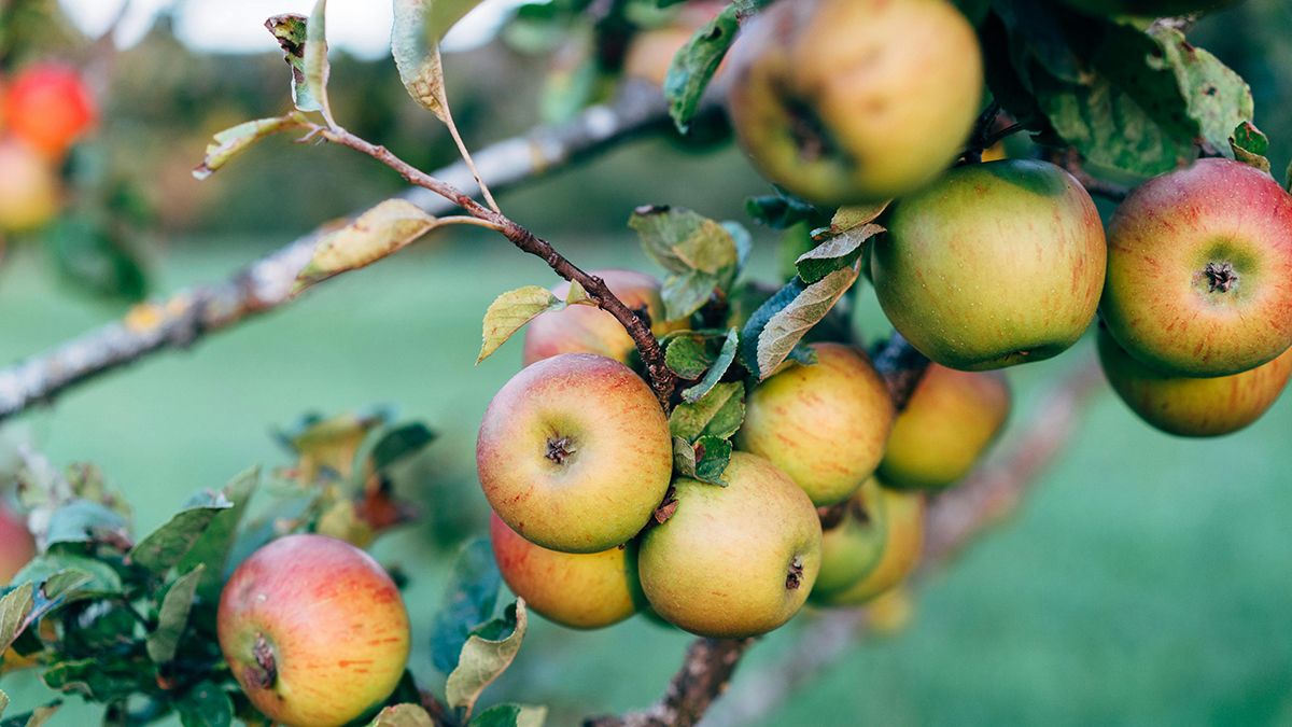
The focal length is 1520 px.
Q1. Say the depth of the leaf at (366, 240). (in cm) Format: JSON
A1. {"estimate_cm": 44.4}

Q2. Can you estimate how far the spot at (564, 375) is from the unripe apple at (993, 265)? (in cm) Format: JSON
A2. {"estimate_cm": 14.1}

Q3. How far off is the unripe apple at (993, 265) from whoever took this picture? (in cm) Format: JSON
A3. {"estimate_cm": 47.9}

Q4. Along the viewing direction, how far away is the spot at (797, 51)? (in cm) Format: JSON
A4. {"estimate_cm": 42.0}

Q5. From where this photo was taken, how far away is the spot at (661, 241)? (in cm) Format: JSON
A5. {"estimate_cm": 56.0}

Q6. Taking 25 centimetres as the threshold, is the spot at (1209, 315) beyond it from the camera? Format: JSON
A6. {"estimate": true}

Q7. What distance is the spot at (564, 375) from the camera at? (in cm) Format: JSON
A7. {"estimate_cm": 49.4}

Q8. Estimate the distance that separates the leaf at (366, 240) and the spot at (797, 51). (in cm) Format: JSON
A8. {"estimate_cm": 13.5}

